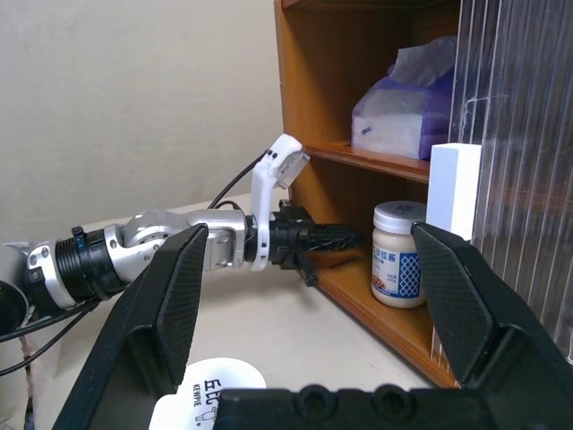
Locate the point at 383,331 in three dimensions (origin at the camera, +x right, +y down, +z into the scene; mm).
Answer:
(82, 95, 286)

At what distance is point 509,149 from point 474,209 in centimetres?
3.6

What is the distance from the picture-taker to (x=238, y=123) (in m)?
0.94

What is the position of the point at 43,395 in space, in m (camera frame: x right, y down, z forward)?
(-0.194, 0.147, 0.283)

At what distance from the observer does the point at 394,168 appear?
25.2 centimetres

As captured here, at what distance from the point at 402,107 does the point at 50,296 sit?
300mm

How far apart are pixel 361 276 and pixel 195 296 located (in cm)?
29.0

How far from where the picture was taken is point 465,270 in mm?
80

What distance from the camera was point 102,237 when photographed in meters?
0.28

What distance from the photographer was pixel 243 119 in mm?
939

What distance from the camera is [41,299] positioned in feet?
0.86

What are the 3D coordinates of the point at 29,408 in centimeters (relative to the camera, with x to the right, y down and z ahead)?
(-19.8, 15.2, 27.4)

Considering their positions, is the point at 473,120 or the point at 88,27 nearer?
the point at 473,120

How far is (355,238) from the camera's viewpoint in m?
0.35

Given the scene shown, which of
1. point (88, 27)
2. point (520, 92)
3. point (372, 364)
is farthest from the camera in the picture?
point (88, 27)

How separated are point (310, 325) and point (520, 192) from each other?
0.21 m

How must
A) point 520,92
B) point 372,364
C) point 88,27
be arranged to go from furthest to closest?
1. point 88,27
2. point 372,364
3. point 520,92

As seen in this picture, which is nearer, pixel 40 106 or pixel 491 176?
pixel 491 176

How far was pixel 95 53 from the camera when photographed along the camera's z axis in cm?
77.5

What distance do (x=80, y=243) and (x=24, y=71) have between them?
0.69m

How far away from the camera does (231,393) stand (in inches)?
2.39

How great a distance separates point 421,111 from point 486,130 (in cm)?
8.3

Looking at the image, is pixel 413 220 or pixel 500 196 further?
pixel 413 220
